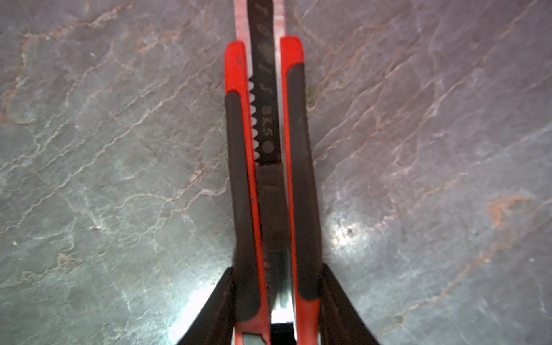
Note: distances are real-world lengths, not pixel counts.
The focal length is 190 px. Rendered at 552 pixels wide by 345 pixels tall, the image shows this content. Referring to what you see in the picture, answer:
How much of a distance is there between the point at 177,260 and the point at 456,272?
0.138 metres

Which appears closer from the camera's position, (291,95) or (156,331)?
(291,95)

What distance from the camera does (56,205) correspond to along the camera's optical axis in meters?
0.096

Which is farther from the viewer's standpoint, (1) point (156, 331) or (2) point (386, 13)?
(1) point (156, 331)

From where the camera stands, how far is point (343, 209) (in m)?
0.091

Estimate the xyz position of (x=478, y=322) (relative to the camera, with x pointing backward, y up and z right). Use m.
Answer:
(-0.098, -0.073, 0.104)

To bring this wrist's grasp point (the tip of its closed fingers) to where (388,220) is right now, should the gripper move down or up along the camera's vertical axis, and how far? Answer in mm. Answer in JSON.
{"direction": "up", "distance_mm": 27}

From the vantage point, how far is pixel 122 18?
0.082 metres

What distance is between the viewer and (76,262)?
0.100 meters

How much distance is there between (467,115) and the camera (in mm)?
83

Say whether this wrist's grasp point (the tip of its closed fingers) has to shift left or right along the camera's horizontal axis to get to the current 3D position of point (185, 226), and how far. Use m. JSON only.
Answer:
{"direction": "left", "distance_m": 0.042}

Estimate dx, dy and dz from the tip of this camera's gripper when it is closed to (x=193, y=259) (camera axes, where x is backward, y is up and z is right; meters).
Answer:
(-0.003, 0.007, -0.039)

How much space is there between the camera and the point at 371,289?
0.097 meters

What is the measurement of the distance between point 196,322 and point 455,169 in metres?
0.116

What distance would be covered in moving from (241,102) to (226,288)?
0.064 metres

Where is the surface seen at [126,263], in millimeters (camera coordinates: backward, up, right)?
(-99, -46, -75)

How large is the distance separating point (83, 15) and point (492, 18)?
0.168 metres

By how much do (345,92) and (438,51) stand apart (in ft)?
0.131

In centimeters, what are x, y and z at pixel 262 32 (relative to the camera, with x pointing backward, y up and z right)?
(-7.5, 4.8, -0.4)

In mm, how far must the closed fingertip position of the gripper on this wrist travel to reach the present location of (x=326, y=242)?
32

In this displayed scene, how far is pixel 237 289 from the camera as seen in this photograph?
75mm

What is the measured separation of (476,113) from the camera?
0.083m

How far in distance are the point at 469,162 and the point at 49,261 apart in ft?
0.686

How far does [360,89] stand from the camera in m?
0.083

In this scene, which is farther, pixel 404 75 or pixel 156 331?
pixel 156 331
